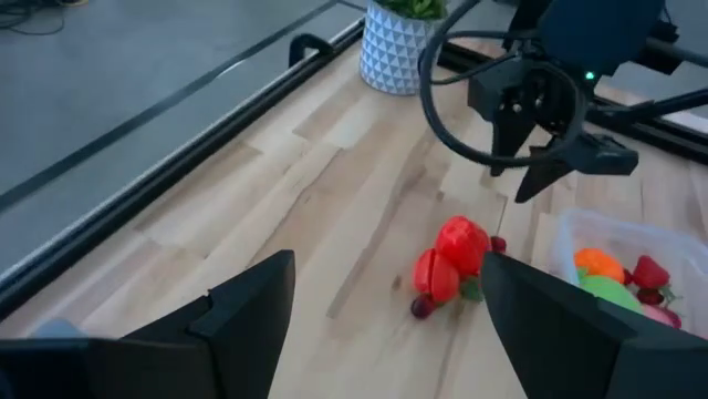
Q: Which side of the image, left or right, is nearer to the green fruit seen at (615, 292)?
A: Right
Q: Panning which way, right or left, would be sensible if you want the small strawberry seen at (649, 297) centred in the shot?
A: Right
